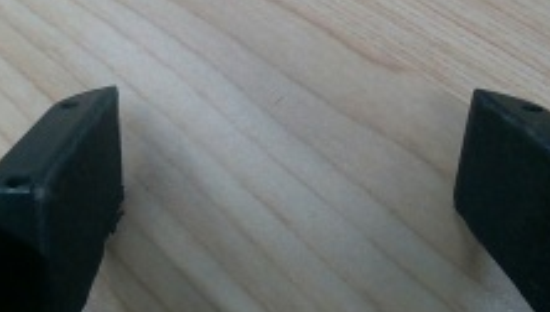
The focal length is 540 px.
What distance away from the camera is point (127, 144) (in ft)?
0.36

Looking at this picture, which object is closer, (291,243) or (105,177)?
(105,177)

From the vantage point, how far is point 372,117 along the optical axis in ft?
0.38

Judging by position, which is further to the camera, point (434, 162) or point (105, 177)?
point (434, 162)

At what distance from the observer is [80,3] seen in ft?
0.40

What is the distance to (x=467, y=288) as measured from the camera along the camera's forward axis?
10.1 cm

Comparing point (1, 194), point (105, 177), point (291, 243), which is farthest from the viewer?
point (291, 243)

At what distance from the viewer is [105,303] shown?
9.6 centimetres

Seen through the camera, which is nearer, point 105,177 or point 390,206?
point 105,177

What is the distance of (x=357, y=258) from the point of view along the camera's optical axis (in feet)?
0.34

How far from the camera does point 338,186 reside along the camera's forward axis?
0.11m

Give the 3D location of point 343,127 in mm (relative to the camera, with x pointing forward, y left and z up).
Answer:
(113, -14, 6)

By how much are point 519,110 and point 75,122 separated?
64 millimetres

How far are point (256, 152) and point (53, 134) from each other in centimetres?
4.6

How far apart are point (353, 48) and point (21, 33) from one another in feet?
0.25

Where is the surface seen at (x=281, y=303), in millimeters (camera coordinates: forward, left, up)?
(98, -1, -26)

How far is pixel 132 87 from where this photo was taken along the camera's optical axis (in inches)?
4.49

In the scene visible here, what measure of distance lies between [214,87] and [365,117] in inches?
1.28

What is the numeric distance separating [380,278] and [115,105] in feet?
0.18

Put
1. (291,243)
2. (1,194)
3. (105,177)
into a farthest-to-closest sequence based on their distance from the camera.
1. (291,243)
2. (105,177)
3. (1,194)

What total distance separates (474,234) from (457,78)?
36mm

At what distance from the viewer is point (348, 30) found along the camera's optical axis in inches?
4.85

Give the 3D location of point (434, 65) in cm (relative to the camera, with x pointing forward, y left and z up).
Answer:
(12.1, -3.5, 2.0)
